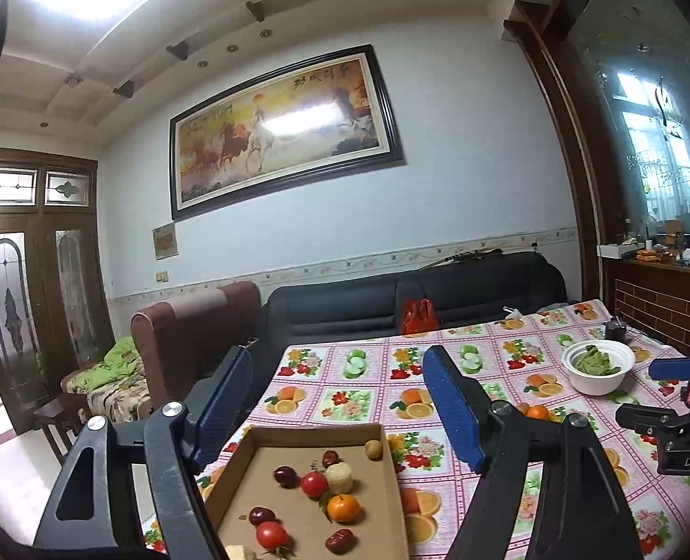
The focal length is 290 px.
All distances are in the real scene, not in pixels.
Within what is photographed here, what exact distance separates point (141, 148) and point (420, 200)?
2.714m

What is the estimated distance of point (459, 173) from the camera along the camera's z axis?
1.671 metres

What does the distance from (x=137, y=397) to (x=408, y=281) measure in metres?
1.750

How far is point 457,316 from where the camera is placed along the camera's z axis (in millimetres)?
1449

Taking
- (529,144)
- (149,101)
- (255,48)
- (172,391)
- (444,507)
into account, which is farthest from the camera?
(149,101)

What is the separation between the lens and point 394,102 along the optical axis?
169.4cm

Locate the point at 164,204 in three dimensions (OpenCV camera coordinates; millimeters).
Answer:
(-1611, -674, 2171)

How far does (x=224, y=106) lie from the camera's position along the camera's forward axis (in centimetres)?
194.0

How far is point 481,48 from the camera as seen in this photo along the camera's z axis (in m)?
1.473

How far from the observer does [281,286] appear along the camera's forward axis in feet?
6.621

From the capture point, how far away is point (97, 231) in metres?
2.338

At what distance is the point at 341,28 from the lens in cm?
167.5

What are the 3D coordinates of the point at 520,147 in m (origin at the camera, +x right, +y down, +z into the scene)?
(1.193, -0.880, 1.544)

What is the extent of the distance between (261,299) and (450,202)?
1.470m

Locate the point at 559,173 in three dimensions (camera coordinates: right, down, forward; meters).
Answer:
(1.492, -0.723, 1.490)

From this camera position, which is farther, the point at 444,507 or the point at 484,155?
the point at 484,155

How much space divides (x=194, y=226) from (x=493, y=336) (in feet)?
7.452

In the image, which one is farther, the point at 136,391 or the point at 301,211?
the point at 301,211

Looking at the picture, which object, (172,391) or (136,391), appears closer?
(172,391)

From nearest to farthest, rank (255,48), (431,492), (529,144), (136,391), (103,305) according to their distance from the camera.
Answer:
1. (431,492)
2. (136,391)
3. (529,144)
4. (255,48)
5. (103,305)

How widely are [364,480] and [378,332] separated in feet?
4.168

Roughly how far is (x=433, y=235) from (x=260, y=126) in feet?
4.870

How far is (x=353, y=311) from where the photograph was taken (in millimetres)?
1641
